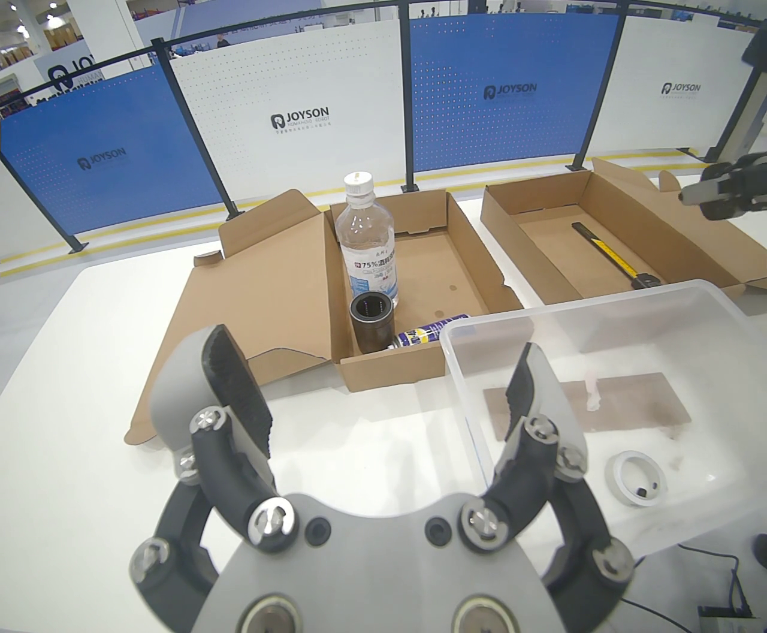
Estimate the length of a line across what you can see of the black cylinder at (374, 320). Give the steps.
Physical size ≈ 4.8 cm
Edges: (352, 325), (394, 317)
Size in pixels = sqrt((394 - 352)^2 + (325 - 317)^2) = 43 px
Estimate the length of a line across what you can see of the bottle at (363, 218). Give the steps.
Physical size ≈ 13.4 cm
Edges: (358, 171), (371, 291)
Size in pixels = sqrt((371 - 358)^2 + (291 - 171)^2) = 121 px
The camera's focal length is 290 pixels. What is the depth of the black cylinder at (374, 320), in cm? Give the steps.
Distance from the camera = focal length * physical size / size in pixels = 290 * 4.8 / 43 = 32.4 cm
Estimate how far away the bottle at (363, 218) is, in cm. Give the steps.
Distance from the camera = focal length * physical size / size in pixels = 290 * 13.4 / 121 = 32.1 cm
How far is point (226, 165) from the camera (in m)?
2.100
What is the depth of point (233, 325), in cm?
38.1
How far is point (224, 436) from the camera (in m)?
0.081
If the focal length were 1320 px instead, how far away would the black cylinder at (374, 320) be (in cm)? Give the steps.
Distance from the camera = focal length * physical size / size in pixels = 1320 * 4.8 / 43 = 147.3 cm
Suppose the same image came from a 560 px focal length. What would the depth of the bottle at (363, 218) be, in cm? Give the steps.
Distance from the camera = focal length * physical size / size in pixels = 560 * 13.4 / 121 = 62.0 cm
